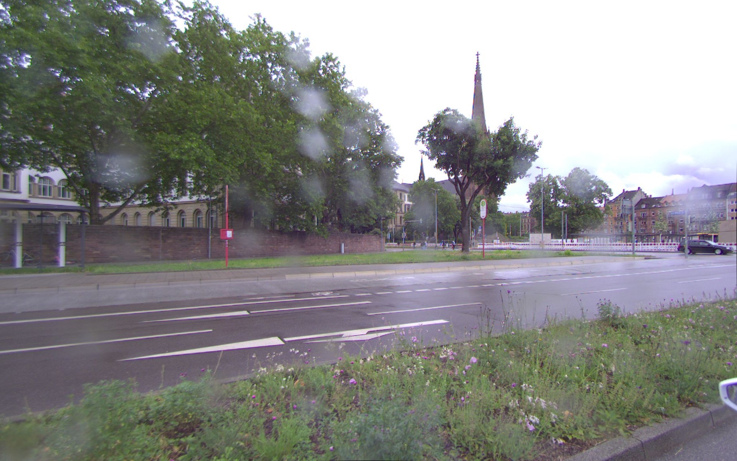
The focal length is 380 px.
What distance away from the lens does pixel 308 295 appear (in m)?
10.5

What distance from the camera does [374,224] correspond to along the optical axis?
59076 millimetres

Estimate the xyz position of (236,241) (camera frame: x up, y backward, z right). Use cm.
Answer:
(-63, -3120, -1110)

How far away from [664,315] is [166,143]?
23152mm

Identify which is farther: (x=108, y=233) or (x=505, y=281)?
(x=108, y=233)

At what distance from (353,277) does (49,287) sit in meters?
9.62

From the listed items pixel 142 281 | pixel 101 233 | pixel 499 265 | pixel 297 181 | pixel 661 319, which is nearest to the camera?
pixel 661 319

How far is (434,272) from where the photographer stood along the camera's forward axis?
17.7 metres

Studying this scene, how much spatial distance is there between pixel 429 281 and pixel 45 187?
2486 inches

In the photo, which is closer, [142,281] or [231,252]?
[142,281]

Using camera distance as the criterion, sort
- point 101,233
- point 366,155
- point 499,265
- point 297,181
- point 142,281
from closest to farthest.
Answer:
point 142,281
point 499,265
point 101,233
point 297,181
point 366,155

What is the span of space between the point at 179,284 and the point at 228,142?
15226 millimetres

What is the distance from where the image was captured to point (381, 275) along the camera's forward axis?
50.4 ft

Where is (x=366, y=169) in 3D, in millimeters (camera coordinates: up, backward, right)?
(6242, -38459, -487)

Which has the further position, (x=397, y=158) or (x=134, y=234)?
(x=397, y=158)

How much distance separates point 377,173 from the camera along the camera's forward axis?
4350cm

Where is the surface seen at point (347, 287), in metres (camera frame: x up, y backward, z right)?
(-1.68, -12.23, -0.75)

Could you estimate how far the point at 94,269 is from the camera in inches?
576

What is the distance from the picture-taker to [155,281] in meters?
12.9

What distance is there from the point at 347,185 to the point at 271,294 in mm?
28211

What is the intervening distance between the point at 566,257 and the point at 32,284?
2477 centimetres

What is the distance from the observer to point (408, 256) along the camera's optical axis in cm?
2174

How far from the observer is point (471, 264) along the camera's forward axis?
1919 cm
